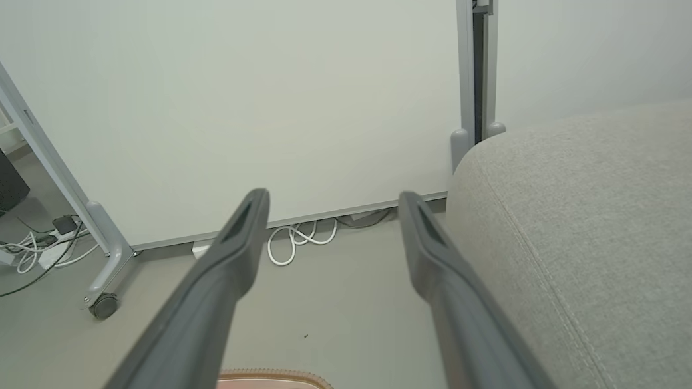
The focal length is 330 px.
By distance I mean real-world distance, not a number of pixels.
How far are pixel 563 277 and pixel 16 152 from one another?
326.9cm

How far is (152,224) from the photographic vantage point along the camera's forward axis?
0.869 meters

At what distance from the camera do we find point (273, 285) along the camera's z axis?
78.3 centimetres

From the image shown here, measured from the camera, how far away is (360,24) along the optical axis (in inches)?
23.98

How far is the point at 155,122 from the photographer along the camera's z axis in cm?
70.8

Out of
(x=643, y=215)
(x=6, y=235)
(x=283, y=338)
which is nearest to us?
(x=643, y=215)

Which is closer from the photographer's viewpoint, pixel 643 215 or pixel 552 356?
pixel 552 356

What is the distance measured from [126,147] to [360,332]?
67.4 centimetres

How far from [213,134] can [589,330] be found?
72.8 cm

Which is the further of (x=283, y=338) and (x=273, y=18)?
(x=283, y=338)

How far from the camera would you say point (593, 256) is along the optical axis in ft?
0.825

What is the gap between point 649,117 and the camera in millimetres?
384

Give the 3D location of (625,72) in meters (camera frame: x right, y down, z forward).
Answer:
(0.582, -0.254, 0.657)

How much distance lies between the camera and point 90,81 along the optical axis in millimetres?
655

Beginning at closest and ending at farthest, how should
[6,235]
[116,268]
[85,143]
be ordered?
[85,143] < [116,268] < [6,235]

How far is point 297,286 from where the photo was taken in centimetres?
76.5

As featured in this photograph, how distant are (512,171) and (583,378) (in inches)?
8.95

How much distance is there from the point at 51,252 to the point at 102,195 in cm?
53.6

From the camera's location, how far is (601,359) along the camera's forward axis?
20.4 cm

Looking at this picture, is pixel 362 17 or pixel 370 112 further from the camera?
pixel 370 112

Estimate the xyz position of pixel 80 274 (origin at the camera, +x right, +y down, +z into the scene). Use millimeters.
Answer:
(-836, 252, 980)

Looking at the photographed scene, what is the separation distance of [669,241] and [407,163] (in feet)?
1.832

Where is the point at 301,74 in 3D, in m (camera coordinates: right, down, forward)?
(-0.093, -0.249, 0.657)
